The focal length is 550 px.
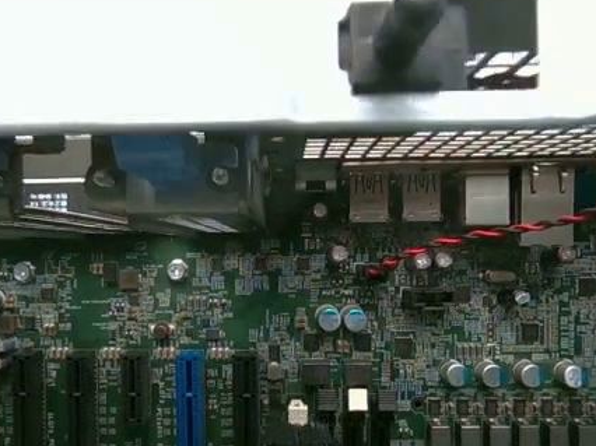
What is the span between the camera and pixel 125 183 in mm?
95

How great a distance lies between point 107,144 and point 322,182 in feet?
0.312

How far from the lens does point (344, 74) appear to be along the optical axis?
0.056m

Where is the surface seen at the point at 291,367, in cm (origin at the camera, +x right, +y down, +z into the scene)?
(-0.2, 5.3, 20.2)

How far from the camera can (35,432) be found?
0.194m

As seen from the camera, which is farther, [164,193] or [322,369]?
[322,369]

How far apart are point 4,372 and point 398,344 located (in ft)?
0.485

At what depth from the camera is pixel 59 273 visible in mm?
201

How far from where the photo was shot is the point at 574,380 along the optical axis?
197 millimetres

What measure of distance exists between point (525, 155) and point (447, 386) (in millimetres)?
87

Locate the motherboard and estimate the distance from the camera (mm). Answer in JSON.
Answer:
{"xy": [231, 304], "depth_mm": 203}

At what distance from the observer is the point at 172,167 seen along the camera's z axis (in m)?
0.085

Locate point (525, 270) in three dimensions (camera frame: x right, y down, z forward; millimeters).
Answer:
(83, 18, 206)

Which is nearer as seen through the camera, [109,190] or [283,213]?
[109,190]

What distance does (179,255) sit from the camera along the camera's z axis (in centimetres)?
20.3

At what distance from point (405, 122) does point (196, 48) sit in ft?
0.073

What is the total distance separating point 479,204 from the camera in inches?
7.04

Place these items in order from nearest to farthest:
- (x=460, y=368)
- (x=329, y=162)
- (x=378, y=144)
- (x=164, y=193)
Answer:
(x=164, y=193)
(x=378, y=144)
(x=329, y=162)
(x=460, y=368)
